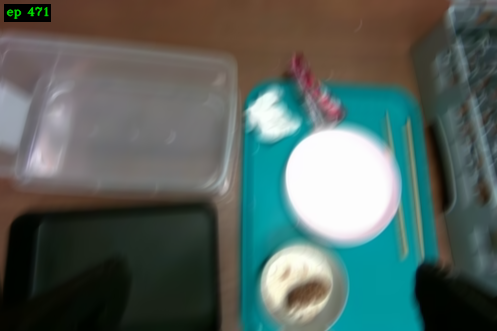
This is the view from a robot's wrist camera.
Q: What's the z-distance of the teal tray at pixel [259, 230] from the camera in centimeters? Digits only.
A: 45.9
